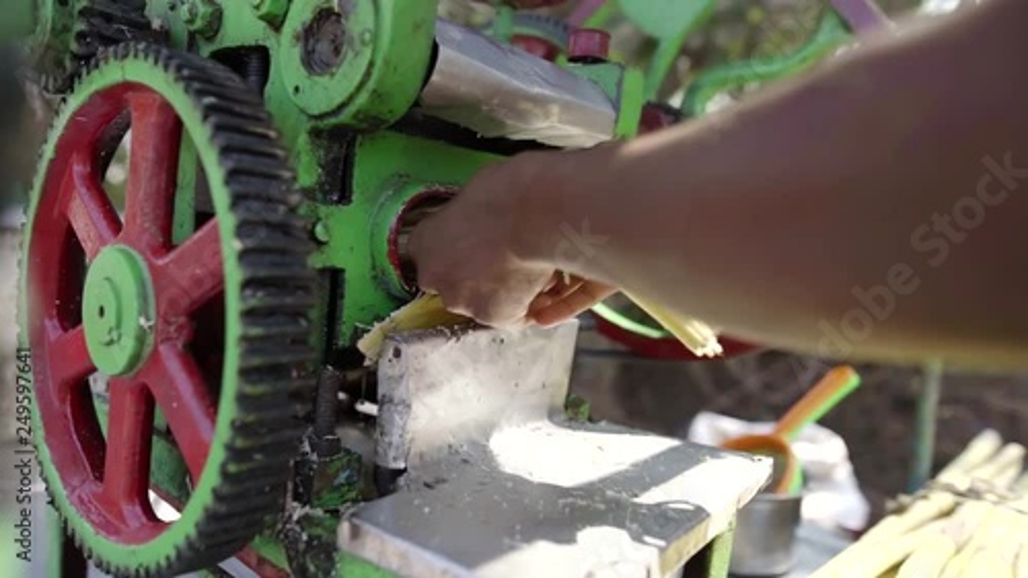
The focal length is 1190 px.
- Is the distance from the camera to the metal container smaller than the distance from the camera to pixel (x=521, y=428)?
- No
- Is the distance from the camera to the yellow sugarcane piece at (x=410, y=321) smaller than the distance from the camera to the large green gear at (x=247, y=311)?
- No
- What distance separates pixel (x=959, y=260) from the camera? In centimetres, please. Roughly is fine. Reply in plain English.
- Pixel (x=959, y=260) appears at a camera distance of 63 centimeters.
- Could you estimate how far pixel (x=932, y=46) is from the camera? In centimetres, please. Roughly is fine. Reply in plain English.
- Seen from the camera, pixel (x=932, y=46) lies at a depth of 63 centimeters.
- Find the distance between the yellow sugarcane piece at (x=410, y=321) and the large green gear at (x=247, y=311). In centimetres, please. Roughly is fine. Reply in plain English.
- The estimated distance from the large green gear at (x=247, y=311) to the yellow sugarcane piece at (x=410, y=321) is 18 centimeters.
